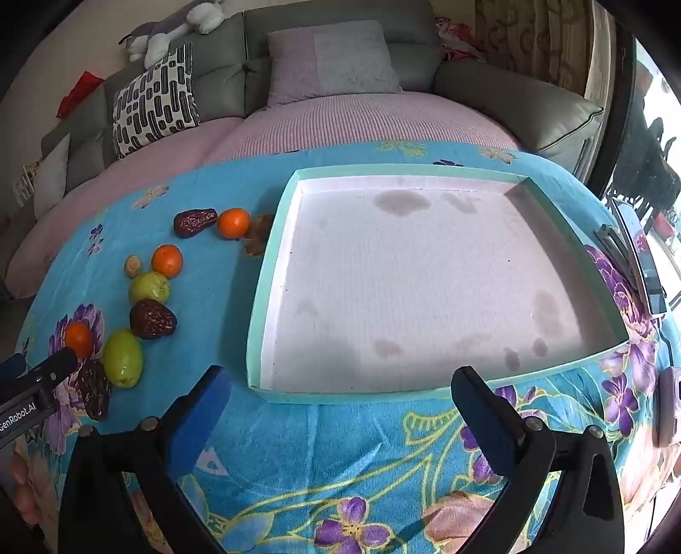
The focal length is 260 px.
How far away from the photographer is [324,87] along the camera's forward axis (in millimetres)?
579

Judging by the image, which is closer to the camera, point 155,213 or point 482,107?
point 155,213

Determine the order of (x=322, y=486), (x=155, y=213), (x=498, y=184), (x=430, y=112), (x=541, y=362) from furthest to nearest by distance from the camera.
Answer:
1. (x=430, y=112)
2. (x=155, y=213)
3. (x=498, y=184)
4. (x=541, y=362)
5. (x=322, y=486)

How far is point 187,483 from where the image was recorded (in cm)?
11.5

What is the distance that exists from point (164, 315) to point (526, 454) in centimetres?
23.7

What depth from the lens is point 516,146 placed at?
414mm

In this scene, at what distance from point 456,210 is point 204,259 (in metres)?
0.268

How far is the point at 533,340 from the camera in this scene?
0.156 metres

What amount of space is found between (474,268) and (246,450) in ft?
0.717

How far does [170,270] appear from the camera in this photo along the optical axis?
0.725ft

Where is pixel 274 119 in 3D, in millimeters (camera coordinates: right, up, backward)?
(-154, 415, -511)

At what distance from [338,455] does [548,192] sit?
418 millimetres

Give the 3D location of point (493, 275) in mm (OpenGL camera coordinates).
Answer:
(131, 15, -194)

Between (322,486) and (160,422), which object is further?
(322,486)

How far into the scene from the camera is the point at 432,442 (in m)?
0.129

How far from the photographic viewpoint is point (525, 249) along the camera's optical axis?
0.208m

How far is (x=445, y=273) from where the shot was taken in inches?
7.85

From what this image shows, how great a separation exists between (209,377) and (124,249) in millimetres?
326

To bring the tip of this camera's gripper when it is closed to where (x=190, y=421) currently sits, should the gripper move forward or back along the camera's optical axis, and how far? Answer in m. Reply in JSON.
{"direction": "back", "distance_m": 0.062}

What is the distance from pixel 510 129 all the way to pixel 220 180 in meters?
0.639

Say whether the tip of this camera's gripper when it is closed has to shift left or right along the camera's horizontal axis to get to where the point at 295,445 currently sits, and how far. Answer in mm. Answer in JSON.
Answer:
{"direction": "left", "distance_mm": 27}

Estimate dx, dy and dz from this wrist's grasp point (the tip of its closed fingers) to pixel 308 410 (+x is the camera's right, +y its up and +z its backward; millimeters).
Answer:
(-20, -35, -19)

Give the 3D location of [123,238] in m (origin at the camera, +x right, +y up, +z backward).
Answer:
(-0.326, 0.084, -0.289)

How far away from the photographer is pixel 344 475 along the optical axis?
0.397 ft

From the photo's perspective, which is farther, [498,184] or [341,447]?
[498,184]

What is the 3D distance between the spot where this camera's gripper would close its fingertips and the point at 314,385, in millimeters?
39

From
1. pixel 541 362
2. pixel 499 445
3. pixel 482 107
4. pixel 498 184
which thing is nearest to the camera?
pixel 499 445
